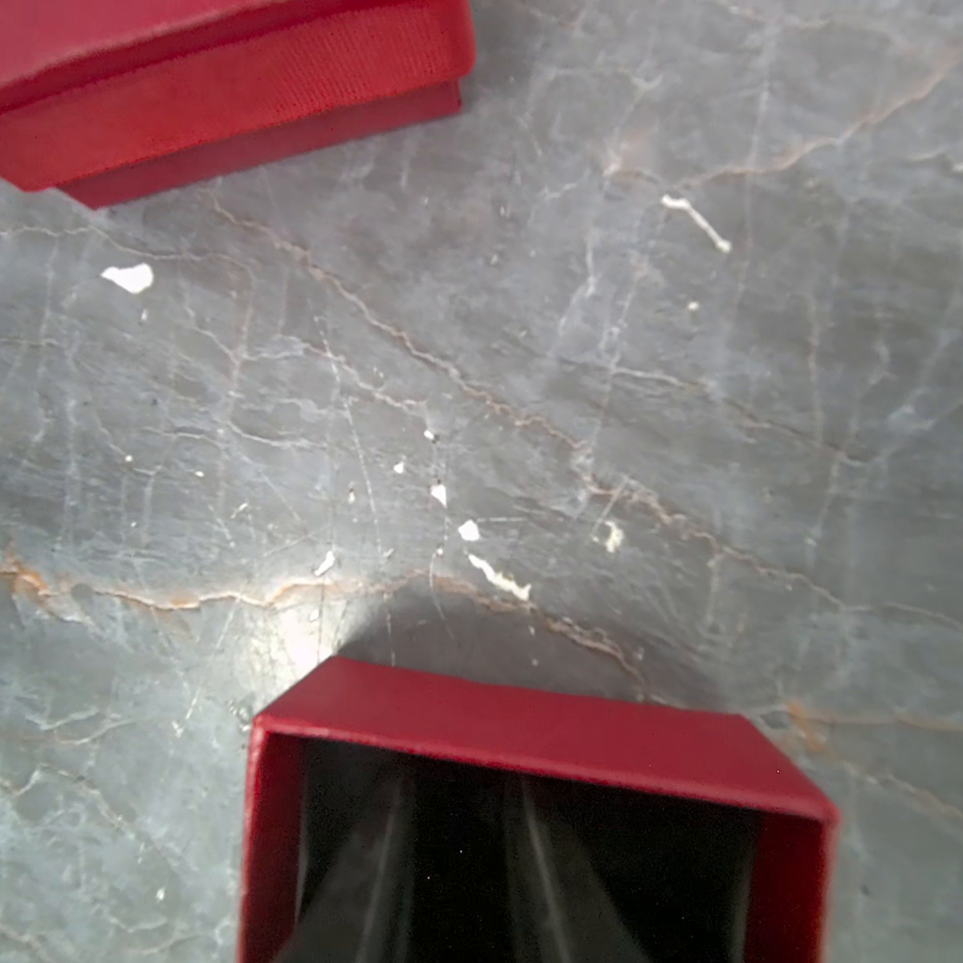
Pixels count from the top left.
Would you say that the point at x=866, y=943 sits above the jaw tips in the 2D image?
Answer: No.
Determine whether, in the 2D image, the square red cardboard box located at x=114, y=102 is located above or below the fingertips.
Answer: Above.
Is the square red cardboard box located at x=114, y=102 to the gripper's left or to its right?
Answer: Left.
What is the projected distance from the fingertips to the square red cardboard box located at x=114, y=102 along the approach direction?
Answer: Roughly 1.5 inches.
